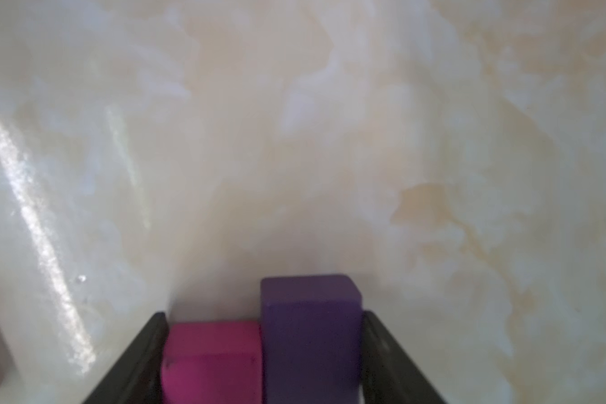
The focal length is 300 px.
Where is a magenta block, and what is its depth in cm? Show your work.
Location: (211, 369)
Opposite edges: (161, 382), (263, 381)
Size in the image = sqrt((263 - 161)^2 + (382 - 381)^2) = 102 px
Real size ≈ 2.8 cm
Depth = focal length * real size / size in the image = 300 * 2.8 / 102 = 8.2 cm
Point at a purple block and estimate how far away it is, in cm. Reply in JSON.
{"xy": [309, 346], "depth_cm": 8.7}
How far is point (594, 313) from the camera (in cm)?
11.5
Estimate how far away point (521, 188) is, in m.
0.107
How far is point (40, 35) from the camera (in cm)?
8.7
